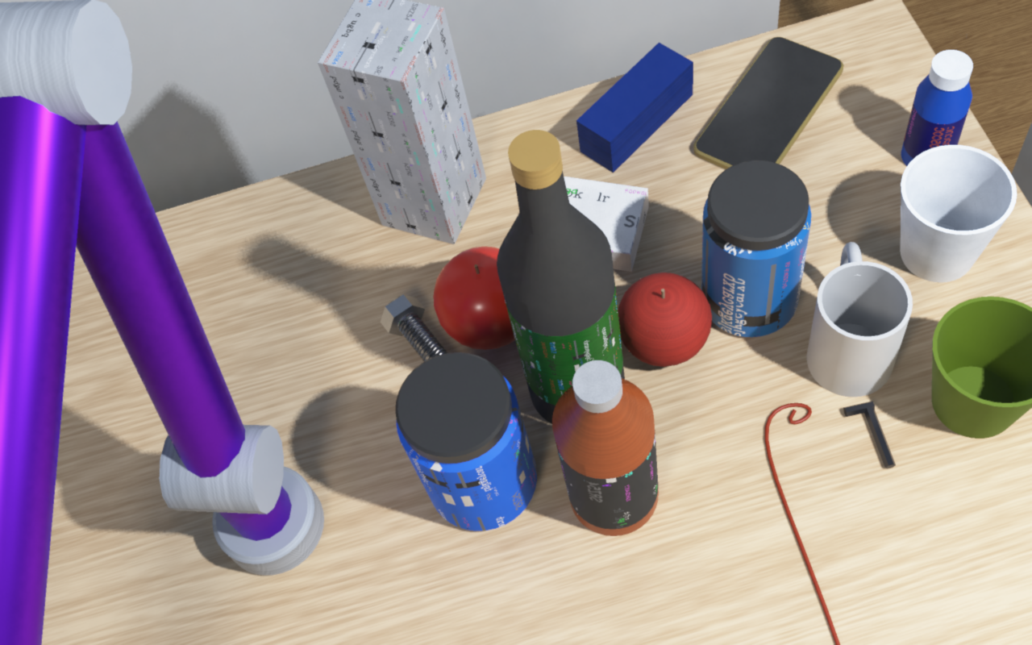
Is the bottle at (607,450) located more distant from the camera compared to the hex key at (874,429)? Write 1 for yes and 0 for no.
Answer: 0
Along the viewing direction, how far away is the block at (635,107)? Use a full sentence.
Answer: The estimated depth of the block at (635,107) from the camera is 39.6 inches.
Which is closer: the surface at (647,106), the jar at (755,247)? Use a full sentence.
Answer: Between the surface at (647,106) and the jar at (755,247), the one more in the foreground is the jar at (755,247).
